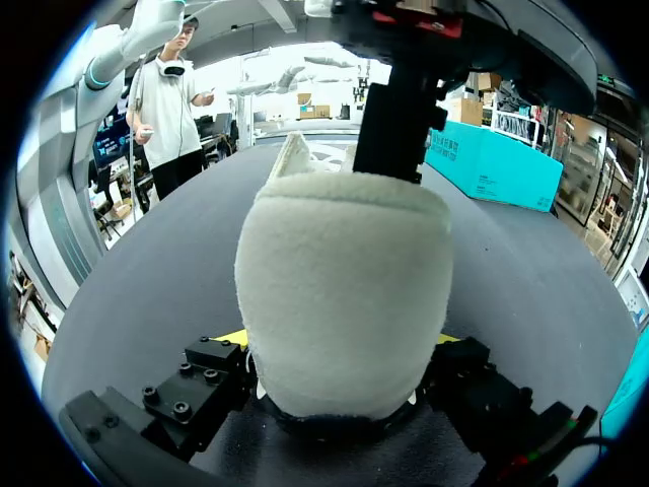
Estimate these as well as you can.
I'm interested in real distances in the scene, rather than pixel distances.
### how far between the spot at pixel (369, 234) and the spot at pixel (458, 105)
Best guess: 295.0 centimetres.

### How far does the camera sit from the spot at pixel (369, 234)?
4.5 centimetres or so.

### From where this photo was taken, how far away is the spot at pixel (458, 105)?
Maybe 186.8 centimetres.

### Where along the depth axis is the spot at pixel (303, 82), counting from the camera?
The spot at pixel (303, 82) sits about 173.6 centimetres away.

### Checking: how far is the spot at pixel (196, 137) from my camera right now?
Looks like 93.4 centimetres.

